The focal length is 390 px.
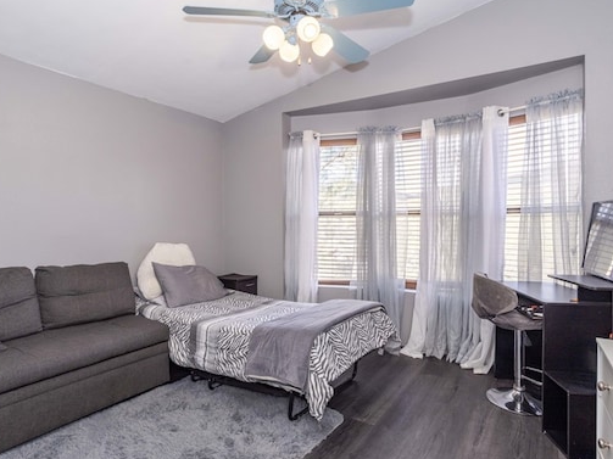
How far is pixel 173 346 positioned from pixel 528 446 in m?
2.60

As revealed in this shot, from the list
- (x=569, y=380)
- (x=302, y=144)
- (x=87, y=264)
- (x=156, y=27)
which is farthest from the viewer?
(x=302, y=144)

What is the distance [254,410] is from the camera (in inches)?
109

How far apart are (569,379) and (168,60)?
3.88 meters

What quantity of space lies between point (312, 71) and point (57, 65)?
2397 millimetres

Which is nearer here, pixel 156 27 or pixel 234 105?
pixel 156 27

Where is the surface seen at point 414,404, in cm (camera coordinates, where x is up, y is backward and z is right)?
(-131, -295, 81)

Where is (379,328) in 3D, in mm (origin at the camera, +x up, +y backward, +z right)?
(-835, -3315, 615)

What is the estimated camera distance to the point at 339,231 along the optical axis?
4.55 metres

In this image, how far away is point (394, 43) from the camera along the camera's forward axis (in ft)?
12.8

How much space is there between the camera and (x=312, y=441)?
95.0 inches

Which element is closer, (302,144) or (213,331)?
(213,331)

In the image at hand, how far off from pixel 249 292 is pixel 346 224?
1.41m

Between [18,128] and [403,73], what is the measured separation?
346 cm

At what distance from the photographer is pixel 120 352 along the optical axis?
284cm

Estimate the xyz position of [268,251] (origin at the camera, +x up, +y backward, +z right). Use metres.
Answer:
(-0.27, -4.75, -0.47)

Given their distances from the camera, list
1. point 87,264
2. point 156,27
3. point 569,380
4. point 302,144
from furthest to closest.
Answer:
point 302,144, point 87,264, point 156,27, point 569,380

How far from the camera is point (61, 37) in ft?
9.44

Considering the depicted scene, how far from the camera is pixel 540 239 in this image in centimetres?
339

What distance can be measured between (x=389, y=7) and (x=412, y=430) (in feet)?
8.53

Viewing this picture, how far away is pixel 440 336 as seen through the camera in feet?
12.9

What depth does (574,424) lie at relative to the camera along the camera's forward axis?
226 centimetres

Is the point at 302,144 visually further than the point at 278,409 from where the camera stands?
Yes
